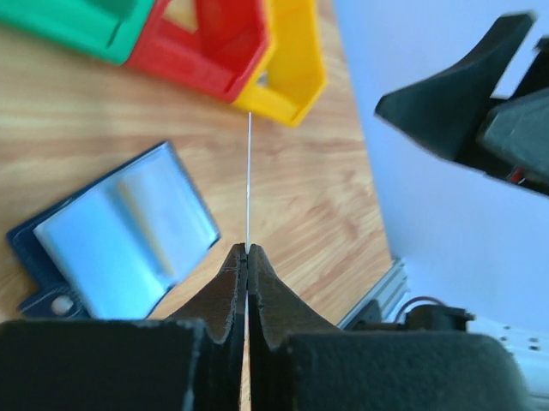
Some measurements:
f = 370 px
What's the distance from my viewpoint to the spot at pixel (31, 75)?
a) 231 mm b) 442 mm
a
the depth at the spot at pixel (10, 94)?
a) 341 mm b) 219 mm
b
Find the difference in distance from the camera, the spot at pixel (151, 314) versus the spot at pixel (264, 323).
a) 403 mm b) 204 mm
b
